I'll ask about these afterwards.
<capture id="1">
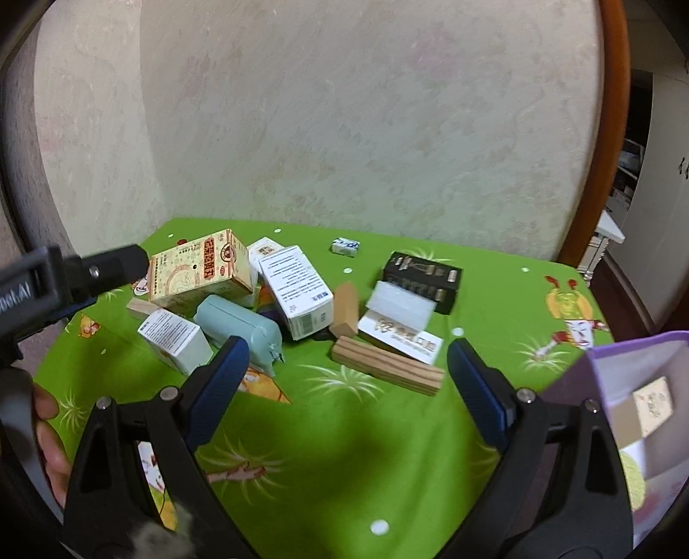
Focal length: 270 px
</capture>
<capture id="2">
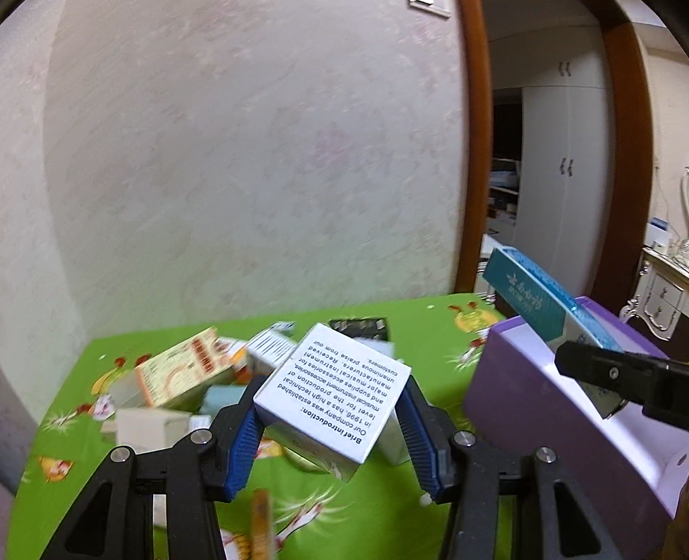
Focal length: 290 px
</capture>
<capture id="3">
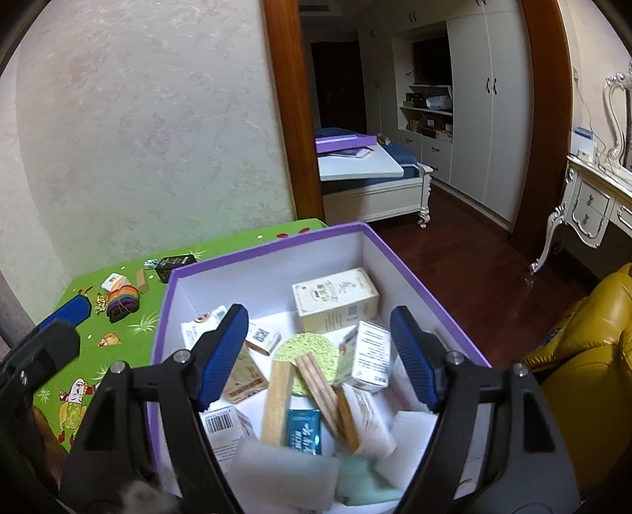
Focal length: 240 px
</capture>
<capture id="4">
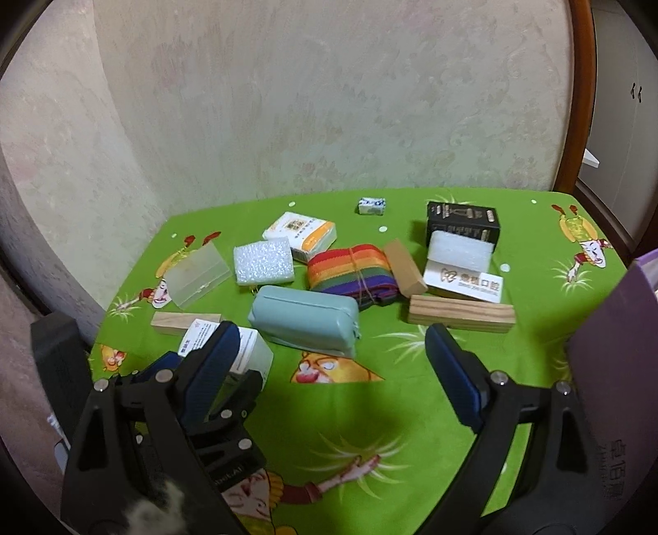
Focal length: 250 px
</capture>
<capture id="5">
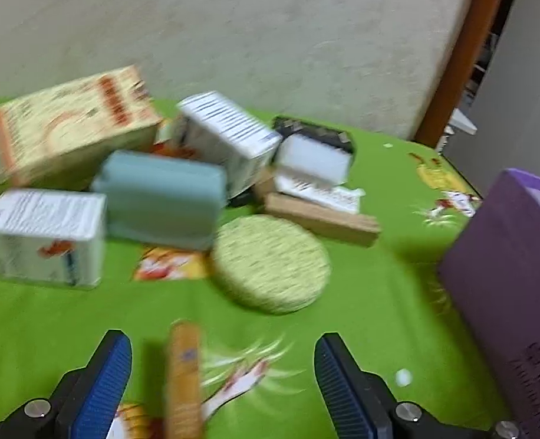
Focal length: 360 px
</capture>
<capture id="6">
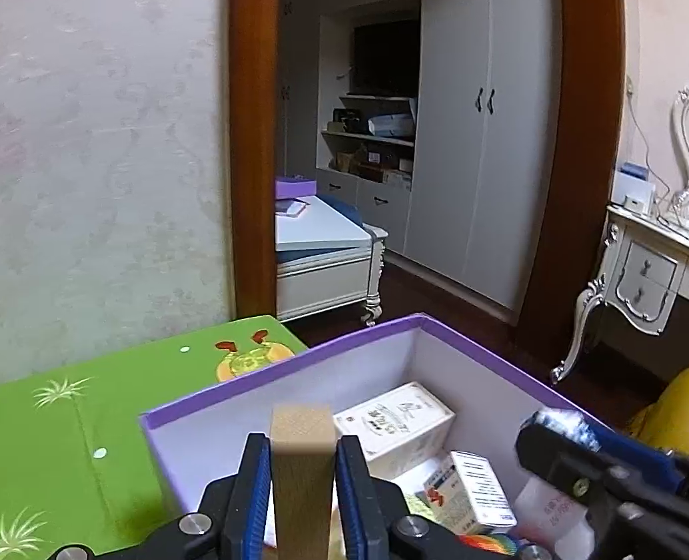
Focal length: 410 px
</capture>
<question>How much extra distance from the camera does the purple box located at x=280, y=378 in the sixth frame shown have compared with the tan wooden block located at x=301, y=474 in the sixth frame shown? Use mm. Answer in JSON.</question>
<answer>{"value_mm": 197}</answer>
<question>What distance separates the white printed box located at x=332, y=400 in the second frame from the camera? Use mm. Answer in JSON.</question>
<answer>{"value_mm": 87}</answer>
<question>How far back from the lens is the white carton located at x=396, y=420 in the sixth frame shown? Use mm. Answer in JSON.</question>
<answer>{"value_mm": 311}</answer>
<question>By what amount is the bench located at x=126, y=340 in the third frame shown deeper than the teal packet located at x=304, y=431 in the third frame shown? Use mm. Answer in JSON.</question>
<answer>{"value_mm": 120}</answer>
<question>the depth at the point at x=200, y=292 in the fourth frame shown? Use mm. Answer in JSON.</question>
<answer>{"value_mm": 266}</answer>
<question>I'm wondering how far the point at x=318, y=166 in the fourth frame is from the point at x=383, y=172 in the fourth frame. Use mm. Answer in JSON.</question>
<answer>{"value_mm": 98}</answer>
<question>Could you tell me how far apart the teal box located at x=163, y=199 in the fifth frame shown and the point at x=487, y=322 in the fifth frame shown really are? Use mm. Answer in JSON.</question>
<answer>{"value_mm": 262}</answer>
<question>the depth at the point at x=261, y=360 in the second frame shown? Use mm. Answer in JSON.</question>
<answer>{"value_mm": 276}</answer>
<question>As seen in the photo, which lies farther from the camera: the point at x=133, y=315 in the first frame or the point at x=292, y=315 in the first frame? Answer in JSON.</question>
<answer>{"value": "point at x=133, y=315 in the first frame"}</answer>
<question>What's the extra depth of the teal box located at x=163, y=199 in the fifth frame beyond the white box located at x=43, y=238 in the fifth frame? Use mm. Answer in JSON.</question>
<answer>{"value_mm": 43}</answer>
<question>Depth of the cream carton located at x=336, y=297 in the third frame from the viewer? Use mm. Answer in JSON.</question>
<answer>{"value_mm": 280}</answer>
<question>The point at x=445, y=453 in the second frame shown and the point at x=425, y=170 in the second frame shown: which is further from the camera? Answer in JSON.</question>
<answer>{"value": "point at x=425, y=170 in the second frame shown"}</answer>
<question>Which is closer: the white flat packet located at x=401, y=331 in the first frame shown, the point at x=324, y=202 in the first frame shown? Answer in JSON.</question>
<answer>{"value": "white flat packet located at x=401, y=331 in the first frame shown"}</answer>
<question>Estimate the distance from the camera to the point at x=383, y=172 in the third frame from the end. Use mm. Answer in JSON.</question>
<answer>{"value_mm": 360}</answer>
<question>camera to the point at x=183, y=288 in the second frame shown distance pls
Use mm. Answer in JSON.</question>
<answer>{"value_mm": 427}</answer>
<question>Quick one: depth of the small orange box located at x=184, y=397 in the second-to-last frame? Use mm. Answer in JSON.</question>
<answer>{"value_mm": 135}</answer>
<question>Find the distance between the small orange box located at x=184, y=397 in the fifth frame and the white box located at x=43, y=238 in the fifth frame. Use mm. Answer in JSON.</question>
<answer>{"value_mm": 109}</answer>
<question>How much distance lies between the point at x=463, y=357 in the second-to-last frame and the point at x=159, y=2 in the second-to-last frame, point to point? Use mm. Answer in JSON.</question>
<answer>{"value_mm": 453}</answer>
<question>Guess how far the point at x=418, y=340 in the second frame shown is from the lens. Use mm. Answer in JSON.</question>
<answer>{"value_mm": 424}</answer>
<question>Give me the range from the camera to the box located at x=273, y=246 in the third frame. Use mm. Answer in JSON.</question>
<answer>{"value_mm": 277}</answer>
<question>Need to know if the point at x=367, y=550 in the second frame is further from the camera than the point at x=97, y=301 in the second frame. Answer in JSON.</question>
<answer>{"value": false}</answer>
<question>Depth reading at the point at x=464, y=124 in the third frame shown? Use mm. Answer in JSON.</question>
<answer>{"value_mm": 1595}</answer>
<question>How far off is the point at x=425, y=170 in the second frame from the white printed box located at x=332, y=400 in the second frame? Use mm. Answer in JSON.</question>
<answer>{"value_mm": 488}</answer>
